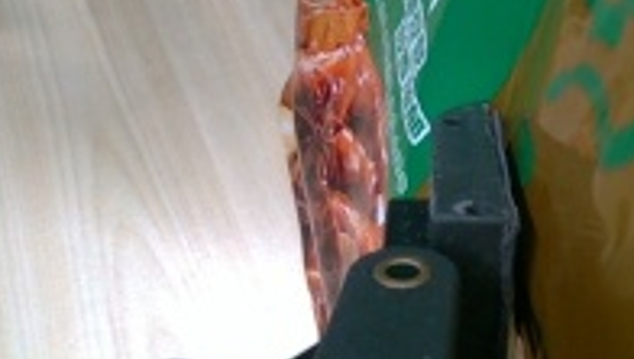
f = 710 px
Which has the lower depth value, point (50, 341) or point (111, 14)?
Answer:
point (50, 341)
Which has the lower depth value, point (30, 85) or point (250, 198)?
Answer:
point (250, 198)
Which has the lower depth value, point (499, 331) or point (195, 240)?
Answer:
point (499, 331)
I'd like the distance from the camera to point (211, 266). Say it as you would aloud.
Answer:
twenty-four centimetres
